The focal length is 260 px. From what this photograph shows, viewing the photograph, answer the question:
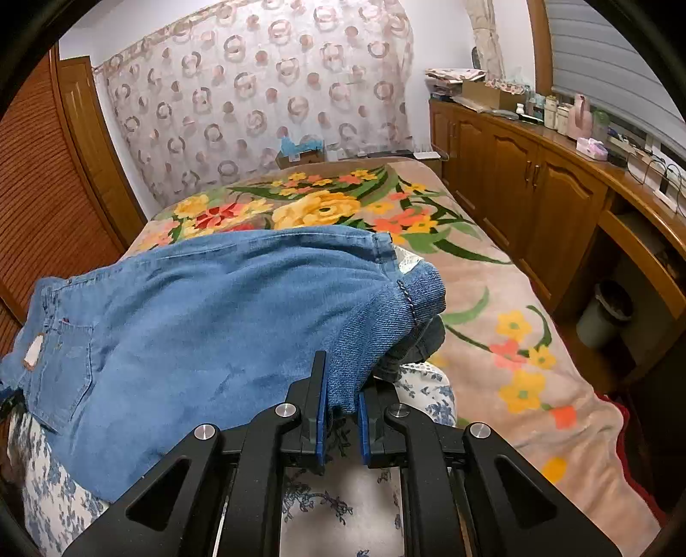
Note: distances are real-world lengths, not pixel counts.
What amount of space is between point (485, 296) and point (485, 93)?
4.011ft

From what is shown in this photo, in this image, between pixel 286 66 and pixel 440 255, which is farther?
pixel 286 66

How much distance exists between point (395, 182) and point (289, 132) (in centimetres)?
108.9

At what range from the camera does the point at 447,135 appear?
1.448m

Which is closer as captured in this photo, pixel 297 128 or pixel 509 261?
pixel 509 261

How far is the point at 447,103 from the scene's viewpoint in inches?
50.12

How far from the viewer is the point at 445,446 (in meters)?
0.064

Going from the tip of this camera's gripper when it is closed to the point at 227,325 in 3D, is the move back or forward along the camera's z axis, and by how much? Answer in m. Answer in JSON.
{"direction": "forward", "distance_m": 0.079}

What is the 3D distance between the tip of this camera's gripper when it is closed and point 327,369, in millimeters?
30

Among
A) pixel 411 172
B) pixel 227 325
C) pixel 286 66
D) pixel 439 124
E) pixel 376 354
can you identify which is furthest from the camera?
pixel 439 124

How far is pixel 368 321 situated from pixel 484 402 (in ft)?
1.210

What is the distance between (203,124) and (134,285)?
1.801 m

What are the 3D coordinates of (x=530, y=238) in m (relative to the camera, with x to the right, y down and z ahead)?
(0.857, -0.246, 0.964)

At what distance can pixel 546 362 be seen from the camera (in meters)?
0.375

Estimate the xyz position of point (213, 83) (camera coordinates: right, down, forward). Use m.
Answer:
(-0.841, -1.400, 1.225)

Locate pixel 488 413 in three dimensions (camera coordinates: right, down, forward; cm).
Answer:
(22.8, 18.5, 33.5)

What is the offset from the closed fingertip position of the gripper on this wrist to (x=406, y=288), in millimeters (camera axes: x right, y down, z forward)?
(23, -38, -34)

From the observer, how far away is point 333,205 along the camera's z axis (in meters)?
0.881

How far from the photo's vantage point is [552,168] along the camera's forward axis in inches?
27.33

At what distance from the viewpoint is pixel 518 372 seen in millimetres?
370

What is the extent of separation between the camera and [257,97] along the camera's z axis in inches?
54.04

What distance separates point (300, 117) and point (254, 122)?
322 mm

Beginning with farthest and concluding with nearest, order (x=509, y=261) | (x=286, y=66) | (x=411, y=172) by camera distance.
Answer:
(x=286, y=66) > (x=411, y=172) > (x=509, y=261)

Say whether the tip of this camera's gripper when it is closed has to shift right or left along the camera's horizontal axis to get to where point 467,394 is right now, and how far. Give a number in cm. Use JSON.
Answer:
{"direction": "right", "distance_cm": 20.1}

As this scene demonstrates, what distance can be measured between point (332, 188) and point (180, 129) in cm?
140.2

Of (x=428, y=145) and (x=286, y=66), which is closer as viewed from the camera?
(x=286, y=66)

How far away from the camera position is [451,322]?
0.479m
